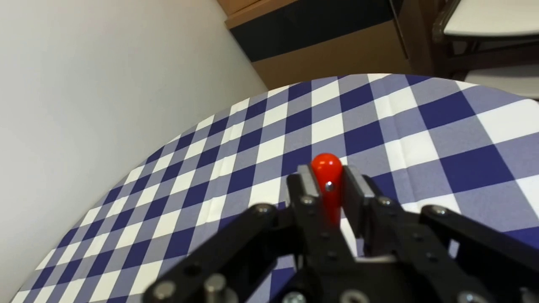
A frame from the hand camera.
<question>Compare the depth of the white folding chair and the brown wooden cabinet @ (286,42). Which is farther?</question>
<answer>The more distant is the brown wooden cabinet.</answer>
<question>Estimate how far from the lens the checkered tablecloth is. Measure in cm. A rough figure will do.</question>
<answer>27 centimetres, roughly.</answer>
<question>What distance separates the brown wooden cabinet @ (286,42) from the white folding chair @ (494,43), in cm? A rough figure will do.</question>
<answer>59 centimetres or so.</answer>
